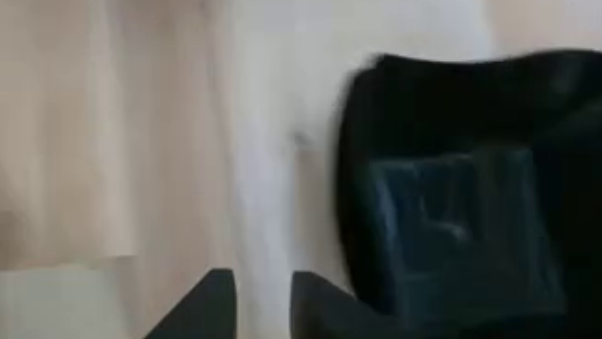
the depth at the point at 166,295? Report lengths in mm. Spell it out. one hundred eighty-five millimetres
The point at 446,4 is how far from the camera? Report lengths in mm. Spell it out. two hundred twenty-four millimetres
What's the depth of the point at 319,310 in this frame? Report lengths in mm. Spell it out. eighty-nine millimetres
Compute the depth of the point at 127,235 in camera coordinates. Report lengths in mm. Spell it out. one hundred eighty-seven millimetres
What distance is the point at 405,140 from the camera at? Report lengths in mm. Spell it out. one hundred seventy-eight millimetres
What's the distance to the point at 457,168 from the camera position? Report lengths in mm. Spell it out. one hundred eighty-one millimetres
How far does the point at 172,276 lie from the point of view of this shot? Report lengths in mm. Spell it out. one hundred eighty-six millimetres
